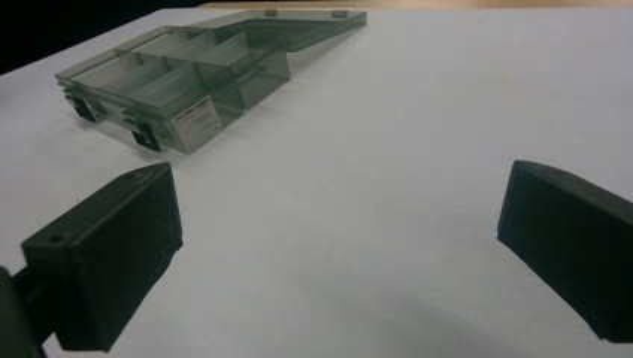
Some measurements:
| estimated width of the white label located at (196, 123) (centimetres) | 3.3 |
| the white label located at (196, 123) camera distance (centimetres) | 23.6 |
